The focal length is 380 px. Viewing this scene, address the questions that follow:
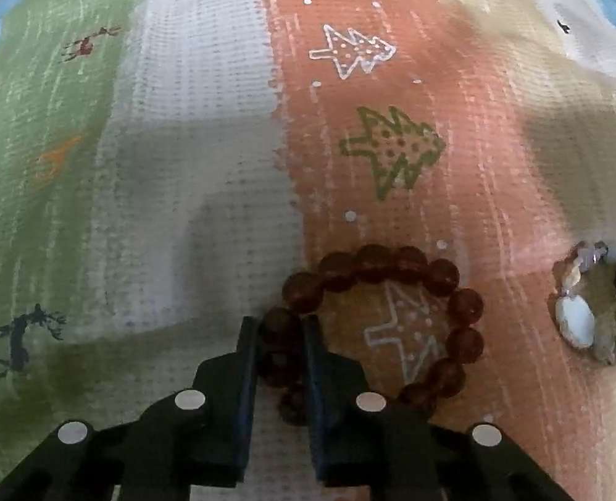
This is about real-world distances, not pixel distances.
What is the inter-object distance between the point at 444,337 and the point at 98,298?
118 mm

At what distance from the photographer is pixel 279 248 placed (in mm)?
122

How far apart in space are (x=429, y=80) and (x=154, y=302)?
0.15 metres

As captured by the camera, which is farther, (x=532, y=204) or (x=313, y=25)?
(x=313, y=25)

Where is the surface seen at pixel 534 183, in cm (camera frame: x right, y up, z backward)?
(9.9, 2.8, -14.3)

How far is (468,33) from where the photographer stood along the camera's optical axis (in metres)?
0.17

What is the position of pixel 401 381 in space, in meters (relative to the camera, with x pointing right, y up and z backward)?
(0.031, -0.043, -0.117)

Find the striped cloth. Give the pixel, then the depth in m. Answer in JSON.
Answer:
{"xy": [179, 141], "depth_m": 0.138}

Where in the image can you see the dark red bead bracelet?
(371, 326)

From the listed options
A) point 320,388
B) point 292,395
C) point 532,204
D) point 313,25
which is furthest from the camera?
point 313,25

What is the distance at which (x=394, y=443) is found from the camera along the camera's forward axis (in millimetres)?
66

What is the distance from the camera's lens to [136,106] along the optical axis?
144 millimetres

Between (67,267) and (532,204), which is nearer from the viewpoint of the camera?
(67,267)

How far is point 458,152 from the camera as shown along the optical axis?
14.2 cm

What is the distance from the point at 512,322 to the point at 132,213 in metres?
0.14

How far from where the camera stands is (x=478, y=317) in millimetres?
125

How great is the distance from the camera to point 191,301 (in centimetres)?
11.6

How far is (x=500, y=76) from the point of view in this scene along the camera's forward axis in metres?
0.16

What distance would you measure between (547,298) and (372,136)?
94 mm
